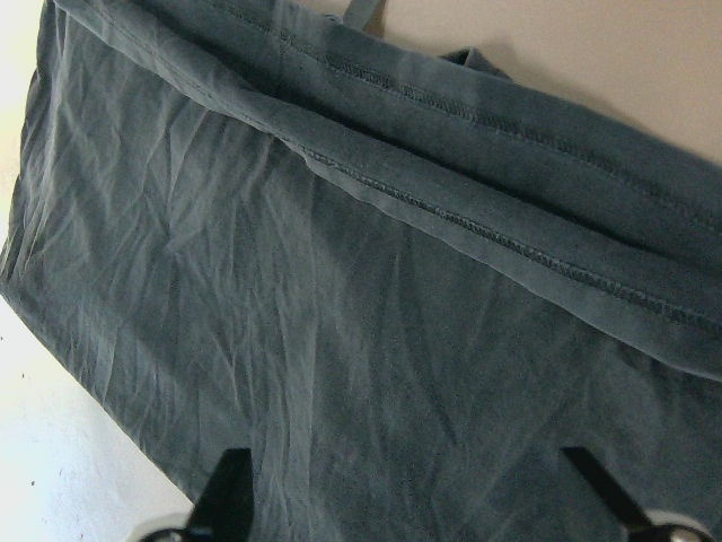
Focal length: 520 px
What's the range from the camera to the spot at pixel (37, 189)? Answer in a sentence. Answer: The z-distance from the camera to the spot at pixel (37, 189) is 46.0 cm.
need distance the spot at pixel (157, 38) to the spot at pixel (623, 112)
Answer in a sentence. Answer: The distance from the spot at pixel (157, 38) to the spot at pixel (623, 112) is 28.8 cm.
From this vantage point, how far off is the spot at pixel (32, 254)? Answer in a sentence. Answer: The distance between the camera and the spot at pixel (32, 254) comes out to 46.5 cm.
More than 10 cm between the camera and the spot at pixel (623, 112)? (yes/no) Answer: Yes.
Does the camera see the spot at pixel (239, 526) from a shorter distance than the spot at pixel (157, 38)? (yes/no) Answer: Yes.
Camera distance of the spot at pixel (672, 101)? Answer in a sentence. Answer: The depth of the spot at pixel (672, 101) is 19.9 cm.
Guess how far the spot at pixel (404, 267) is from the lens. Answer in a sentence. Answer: From where the picture was taken, the spot at pixel (404, 267) is about 26.1 cm away.
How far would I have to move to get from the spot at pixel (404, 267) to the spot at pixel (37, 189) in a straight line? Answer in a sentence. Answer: The vector from the spot at pixel (404, 267) to the spot at pixel (37, 189) has a length of 37.4 cm.
